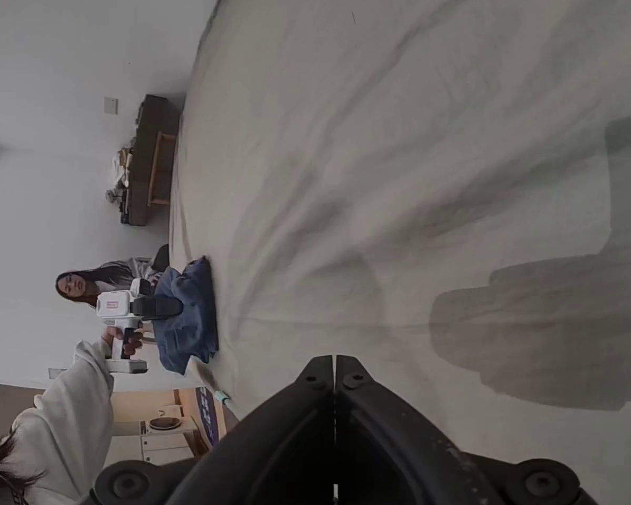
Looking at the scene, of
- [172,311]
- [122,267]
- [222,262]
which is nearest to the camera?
[222,262]

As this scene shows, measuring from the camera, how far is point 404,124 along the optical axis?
0.532ft

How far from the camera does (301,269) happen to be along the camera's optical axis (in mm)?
262

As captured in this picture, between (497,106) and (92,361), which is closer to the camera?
(497,106)

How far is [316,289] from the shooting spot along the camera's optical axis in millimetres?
242

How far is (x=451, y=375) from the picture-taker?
136mm

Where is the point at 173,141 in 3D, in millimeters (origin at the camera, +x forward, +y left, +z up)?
(1526, 824, 617)

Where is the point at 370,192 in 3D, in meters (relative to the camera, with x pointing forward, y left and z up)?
(0.188, -0.035, 0.038)

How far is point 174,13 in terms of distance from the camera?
1.03 meters

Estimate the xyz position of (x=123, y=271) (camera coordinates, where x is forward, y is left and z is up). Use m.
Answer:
(1.718, 1.261, -0.142)

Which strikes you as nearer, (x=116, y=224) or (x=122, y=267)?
(x=122, y=267)

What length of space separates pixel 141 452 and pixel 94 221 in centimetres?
284.2

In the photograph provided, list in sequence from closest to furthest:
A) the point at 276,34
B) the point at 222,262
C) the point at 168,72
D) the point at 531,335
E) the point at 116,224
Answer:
the point at 531,335 < the point at 276,34 < the point at 222,262 < the point at 168,72 < the point at 116,224

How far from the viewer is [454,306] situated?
137mm

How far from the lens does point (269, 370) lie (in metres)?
0.32

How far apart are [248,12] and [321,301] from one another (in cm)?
66.3

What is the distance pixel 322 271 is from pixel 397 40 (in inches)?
7.06

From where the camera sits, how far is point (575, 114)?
0.08 metres

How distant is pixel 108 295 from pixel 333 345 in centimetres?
61.2

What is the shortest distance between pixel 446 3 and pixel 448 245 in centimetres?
14.9

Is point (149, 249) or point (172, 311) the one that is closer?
point (172, 311)

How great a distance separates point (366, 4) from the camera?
191 millimetres

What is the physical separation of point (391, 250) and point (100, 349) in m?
0.69
